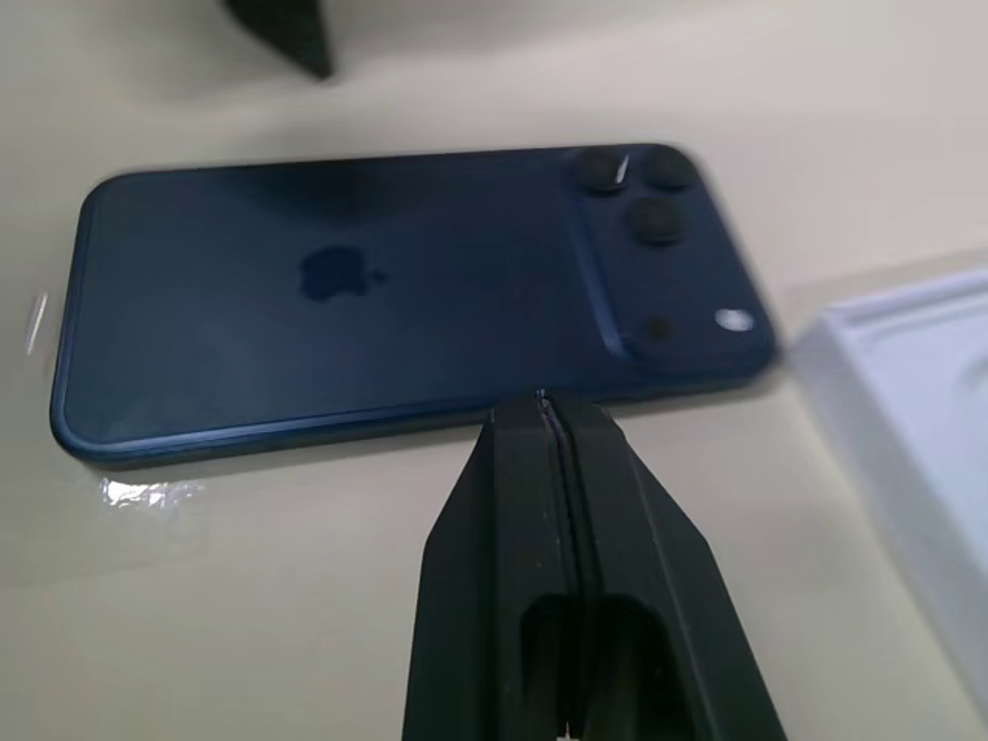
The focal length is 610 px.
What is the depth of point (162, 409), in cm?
11.9
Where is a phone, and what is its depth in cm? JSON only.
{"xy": [300, 286], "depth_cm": 13.5}
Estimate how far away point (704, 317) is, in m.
0.143
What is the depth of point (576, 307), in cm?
14.1
